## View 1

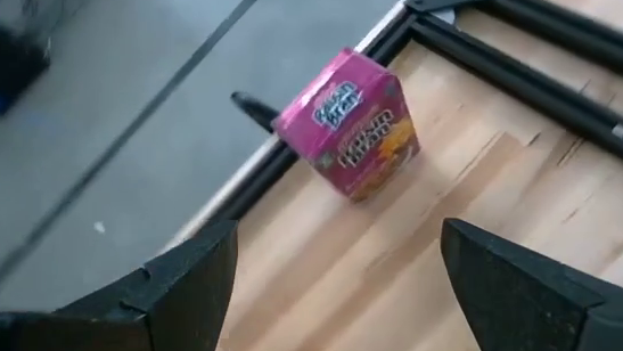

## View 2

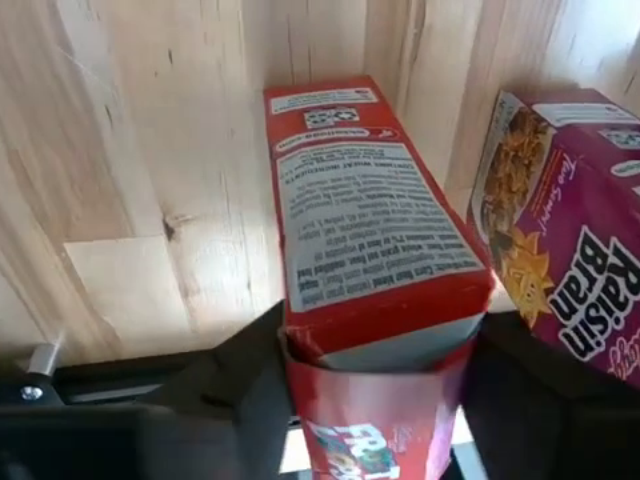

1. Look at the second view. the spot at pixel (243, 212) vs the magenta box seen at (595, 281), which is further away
the spot at pixel (243, 212)
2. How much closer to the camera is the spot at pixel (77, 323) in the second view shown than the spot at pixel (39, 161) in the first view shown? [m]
1.834 m
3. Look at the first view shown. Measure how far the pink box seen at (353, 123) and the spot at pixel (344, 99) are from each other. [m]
around 0.015 m
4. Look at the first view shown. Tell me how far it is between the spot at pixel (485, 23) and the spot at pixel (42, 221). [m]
around 2.224 m
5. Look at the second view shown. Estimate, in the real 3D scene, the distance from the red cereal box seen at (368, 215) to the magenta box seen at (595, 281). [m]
around 0.092 m
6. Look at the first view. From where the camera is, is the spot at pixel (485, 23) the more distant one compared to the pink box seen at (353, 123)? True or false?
true
